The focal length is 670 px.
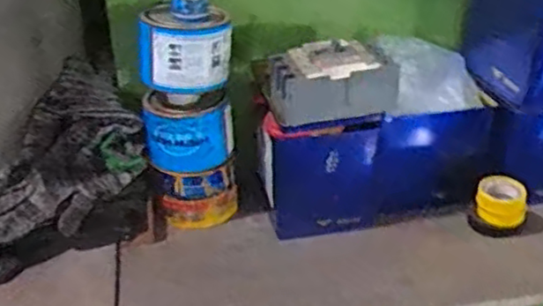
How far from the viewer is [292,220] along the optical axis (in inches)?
32.10

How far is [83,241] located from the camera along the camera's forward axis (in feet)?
2.556

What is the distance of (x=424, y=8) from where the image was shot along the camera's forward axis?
94.1 centimetres

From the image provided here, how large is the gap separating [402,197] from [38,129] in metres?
0.460

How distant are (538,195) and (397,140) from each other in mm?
209

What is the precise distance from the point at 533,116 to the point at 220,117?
37.7 cm

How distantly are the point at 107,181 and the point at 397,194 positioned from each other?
0.366m

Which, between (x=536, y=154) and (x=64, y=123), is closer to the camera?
(x=64, y=123)

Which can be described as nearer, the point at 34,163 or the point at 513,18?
the point at 34,163

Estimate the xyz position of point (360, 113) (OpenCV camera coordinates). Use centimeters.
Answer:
(10.2, -4.6, 76.6)

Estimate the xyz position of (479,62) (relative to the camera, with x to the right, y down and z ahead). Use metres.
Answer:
(0.283, -0.124, 0.916)

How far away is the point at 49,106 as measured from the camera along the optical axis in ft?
2.426

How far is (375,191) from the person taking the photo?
2.785 ft

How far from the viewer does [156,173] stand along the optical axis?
2.661 ft

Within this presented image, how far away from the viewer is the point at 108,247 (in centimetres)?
79.2

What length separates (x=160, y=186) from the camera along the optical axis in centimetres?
81.6

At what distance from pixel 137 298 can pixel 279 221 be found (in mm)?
192

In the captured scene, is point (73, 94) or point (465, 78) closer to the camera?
point (73, 94)

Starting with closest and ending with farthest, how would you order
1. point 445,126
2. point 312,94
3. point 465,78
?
point 312,94, point 445,126, point 465,78

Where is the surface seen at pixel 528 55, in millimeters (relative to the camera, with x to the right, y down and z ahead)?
(315, -120, 822)

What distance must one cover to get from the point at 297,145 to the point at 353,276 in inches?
6.48

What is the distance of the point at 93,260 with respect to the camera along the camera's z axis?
2.580ft

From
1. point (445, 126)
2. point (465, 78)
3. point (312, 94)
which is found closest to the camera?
point (312, 94)
